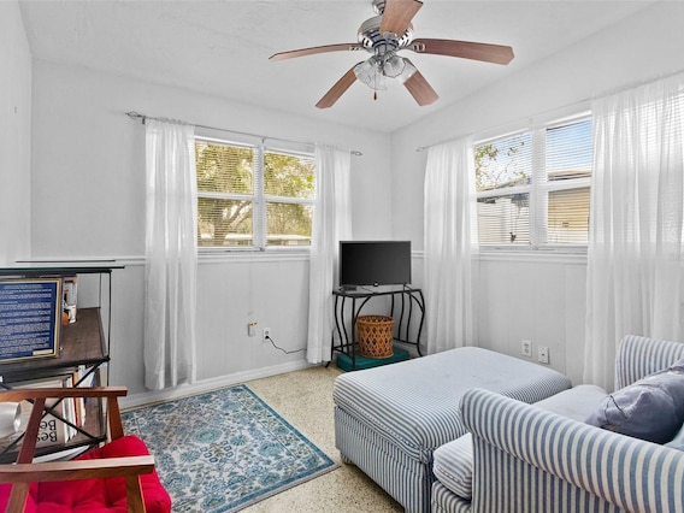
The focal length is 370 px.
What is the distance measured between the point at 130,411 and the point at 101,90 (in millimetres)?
2350

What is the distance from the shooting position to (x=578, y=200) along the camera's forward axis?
8.77 ft

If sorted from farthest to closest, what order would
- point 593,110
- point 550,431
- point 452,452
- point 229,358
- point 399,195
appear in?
point 399,195 > point 229,358 > point 593,110 > point 452,452 > point 550,431

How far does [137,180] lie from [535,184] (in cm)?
307

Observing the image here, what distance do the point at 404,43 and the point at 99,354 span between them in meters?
2.00

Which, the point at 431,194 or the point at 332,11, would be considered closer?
the point at 332,11

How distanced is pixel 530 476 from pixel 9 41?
2.84 metres

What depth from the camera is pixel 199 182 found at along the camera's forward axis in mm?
3070

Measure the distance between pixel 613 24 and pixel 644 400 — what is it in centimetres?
239

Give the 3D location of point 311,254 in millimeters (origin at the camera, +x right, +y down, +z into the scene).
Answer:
(-302, -18, 3525)

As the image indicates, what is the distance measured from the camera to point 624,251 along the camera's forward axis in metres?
2.25

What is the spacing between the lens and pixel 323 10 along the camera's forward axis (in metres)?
2.05

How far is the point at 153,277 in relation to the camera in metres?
2.70

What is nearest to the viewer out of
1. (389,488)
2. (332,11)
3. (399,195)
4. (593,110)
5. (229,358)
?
(389,488)

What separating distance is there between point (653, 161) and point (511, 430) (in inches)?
77.5

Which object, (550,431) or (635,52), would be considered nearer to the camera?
(550,431)

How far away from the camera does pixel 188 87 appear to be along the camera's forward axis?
2906 mm

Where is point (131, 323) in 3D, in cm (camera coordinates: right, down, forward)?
(-159, 50, 271)

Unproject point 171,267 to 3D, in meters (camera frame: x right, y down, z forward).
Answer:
(-1.31, 0.09, 2.76)

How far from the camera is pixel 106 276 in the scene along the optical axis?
102 inches

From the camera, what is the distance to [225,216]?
3188 mm

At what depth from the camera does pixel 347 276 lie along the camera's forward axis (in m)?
3.55
